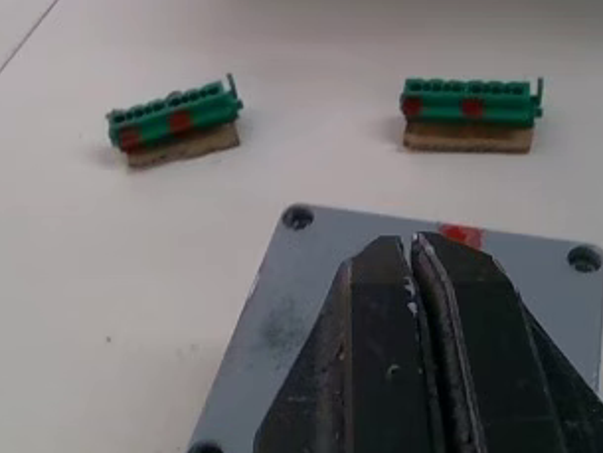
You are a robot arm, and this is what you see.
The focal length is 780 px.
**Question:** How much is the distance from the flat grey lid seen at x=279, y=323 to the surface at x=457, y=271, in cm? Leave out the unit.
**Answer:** 9.5

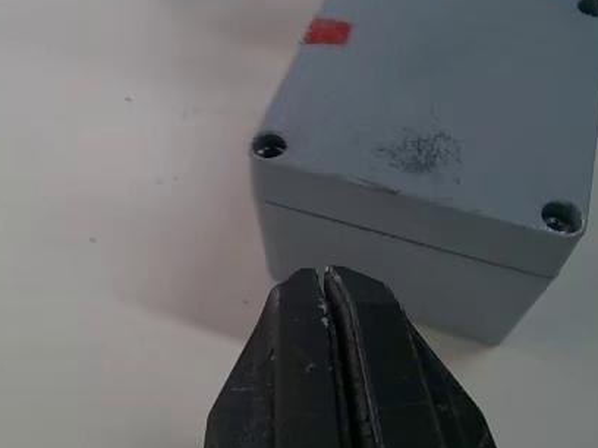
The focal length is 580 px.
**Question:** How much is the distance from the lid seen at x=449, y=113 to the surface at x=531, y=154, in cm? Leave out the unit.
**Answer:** 1.9

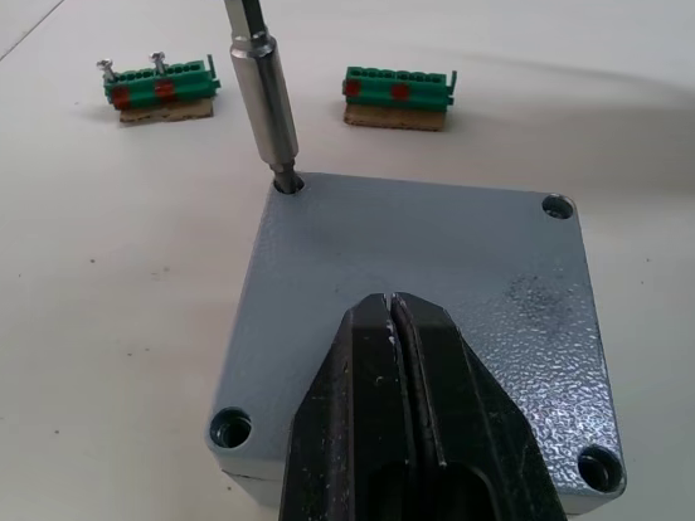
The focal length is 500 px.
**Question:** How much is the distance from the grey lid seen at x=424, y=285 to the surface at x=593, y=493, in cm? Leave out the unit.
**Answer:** 5.0

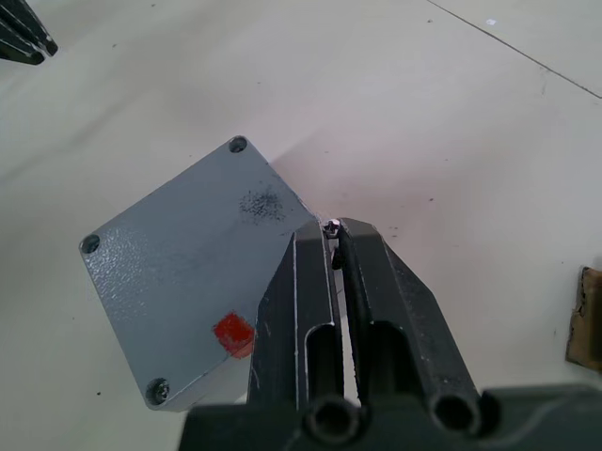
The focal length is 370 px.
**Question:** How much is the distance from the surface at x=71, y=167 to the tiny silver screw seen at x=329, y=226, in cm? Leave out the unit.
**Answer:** 20.7

